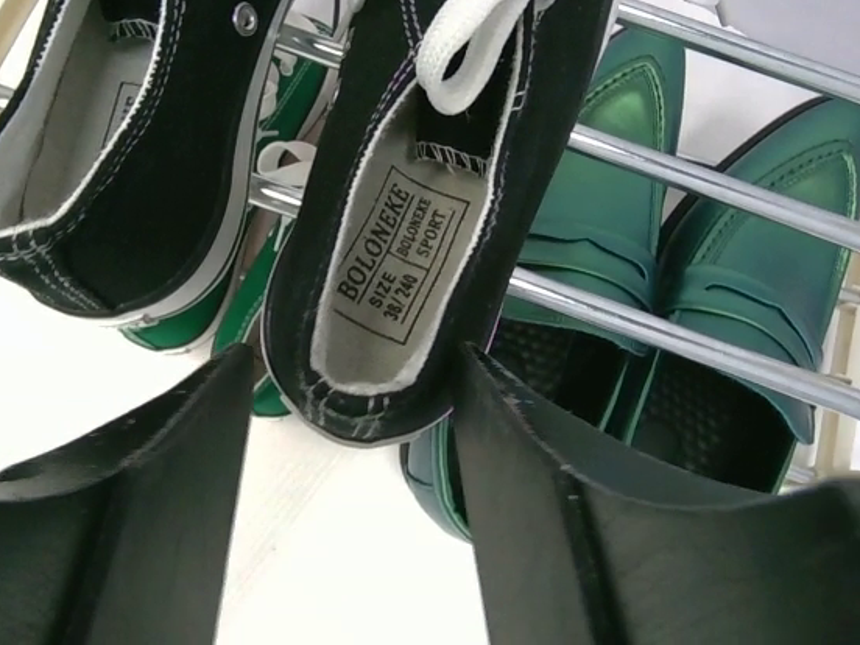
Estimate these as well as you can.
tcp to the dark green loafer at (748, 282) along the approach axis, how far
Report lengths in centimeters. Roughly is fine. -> ~11 cm.
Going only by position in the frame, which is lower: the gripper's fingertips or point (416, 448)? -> Point (416, 448).
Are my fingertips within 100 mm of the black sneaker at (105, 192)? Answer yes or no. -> Yes.
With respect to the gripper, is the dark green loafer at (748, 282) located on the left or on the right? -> Right.
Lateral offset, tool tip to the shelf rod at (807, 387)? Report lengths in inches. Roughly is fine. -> Right 6 in.
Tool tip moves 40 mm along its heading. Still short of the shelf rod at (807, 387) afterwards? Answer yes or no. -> No.
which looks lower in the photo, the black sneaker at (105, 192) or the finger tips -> The finger tips.
